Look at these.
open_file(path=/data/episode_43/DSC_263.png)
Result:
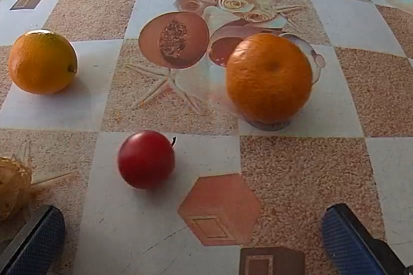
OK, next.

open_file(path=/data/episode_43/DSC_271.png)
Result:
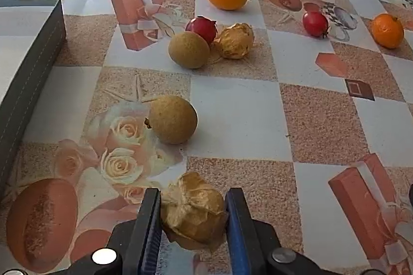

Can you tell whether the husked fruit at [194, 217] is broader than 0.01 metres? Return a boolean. True
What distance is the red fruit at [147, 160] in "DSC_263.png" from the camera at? 0.106 metres.
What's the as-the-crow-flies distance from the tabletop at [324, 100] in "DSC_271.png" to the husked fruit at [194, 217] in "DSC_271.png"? That's roughly 0.155 metres.
